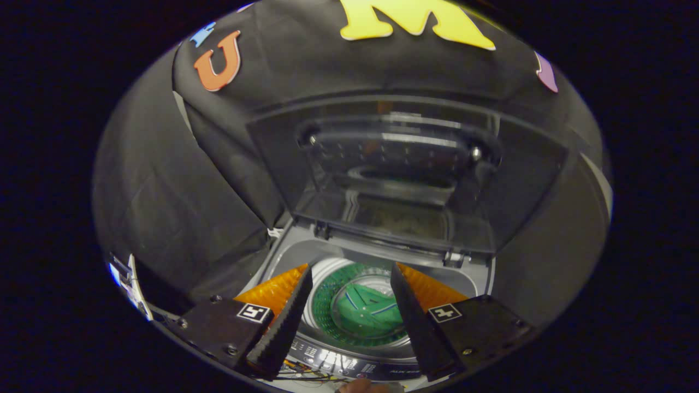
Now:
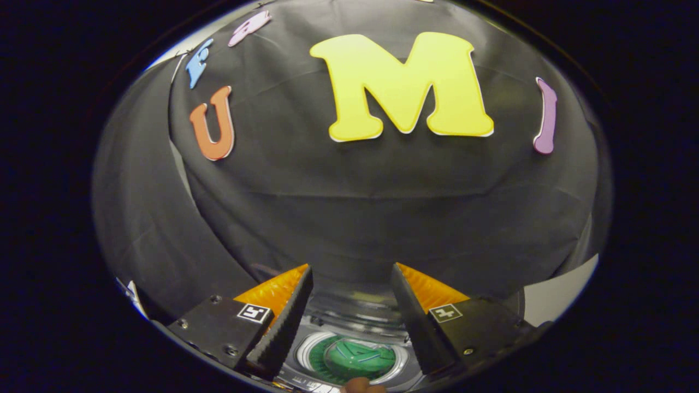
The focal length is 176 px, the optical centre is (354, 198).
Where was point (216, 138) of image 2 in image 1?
[220, 70]
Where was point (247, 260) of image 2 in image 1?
[251, 194]
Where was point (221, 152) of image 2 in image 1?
[225, 80]
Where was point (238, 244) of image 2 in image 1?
[242, 177]
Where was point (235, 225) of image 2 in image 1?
[237, 155]
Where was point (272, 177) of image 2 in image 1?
[279, 85]
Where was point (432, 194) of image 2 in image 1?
[449, 89]
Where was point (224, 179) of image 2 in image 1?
[227, 106]
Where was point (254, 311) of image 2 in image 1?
on the gripper
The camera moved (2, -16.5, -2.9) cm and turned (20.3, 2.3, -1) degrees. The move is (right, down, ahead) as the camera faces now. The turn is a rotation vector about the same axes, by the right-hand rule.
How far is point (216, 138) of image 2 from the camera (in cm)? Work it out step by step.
Same point in image 1: (220, 70)
Lens distortion: too large to triangulate
Depth by eye ≈ 49.4 cm
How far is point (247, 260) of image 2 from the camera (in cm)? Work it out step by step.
Same point in image 1: (251, 194)
Lens distortion: too large to triangulate
Depth by eye ≈ 85.8 cm
